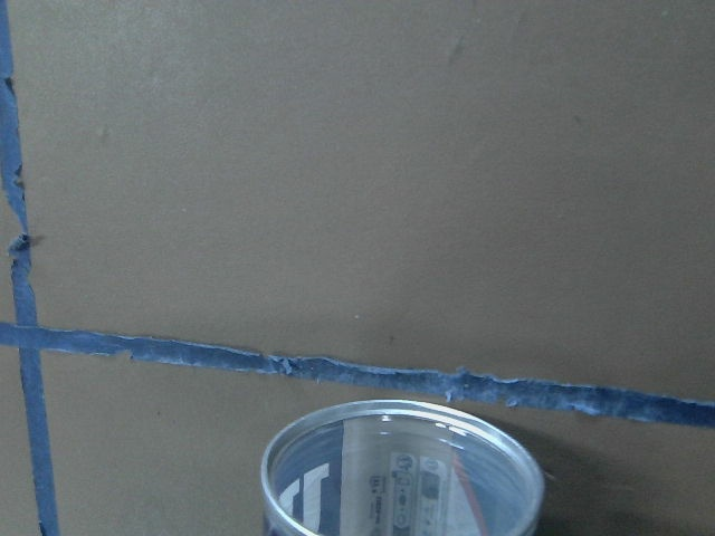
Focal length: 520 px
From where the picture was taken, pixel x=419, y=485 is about 17.7 cm away.
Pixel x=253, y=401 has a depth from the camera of 19.3 cm.
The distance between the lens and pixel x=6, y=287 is 20.8 cm.
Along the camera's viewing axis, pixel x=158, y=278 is 19.2 cm out.
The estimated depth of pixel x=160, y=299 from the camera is 19.4 cm.
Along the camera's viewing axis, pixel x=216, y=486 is 20.4 cm out.
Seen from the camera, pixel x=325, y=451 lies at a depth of 17.4 cm.
